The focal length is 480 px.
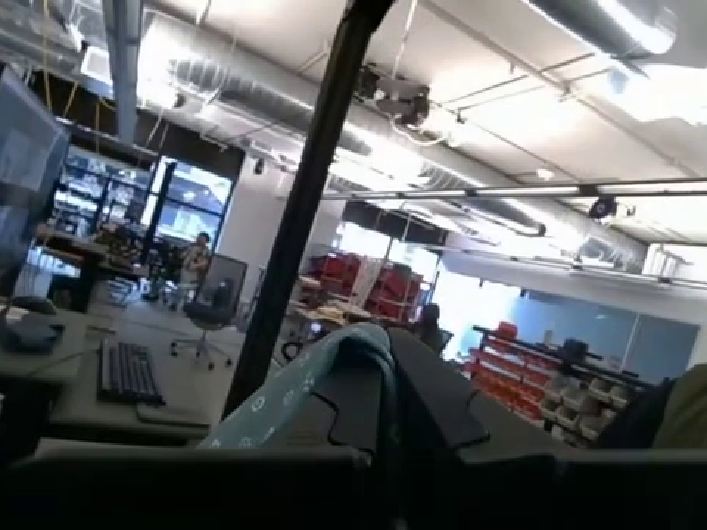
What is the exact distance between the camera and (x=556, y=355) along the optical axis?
333.9 cm

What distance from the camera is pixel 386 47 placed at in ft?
11.32

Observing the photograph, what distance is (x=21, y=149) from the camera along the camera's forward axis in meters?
1.00

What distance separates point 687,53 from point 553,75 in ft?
4.37

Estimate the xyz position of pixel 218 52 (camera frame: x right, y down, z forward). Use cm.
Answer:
(-107.8, -170.2, 379.2)

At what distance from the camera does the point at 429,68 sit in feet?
11.67

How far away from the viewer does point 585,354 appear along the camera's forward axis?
10.460ft

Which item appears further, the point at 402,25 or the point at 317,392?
the point at 402,25

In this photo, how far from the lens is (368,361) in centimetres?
8.5

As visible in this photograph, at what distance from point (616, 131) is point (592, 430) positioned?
7.151ft

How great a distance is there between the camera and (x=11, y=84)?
2.810 ft

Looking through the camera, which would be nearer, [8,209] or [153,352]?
[8,209]

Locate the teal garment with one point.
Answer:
(305, 380)

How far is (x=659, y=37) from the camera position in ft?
6.26

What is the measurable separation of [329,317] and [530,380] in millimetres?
2089

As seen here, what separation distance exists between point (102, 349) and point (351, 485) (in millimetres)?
1451

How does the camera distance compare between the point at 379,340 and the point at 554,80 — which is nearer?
the point at 379,340

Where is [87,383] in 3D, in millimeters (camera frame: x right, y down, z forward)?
(-629, 280, 1106)
